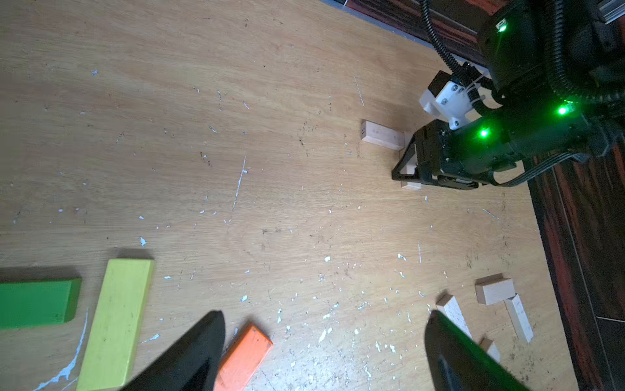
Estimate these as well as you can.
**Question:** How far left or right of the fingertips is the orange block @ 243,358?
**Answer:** left 7.2 centimeters

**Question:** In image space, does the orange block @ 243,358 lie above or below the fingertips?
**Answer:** below

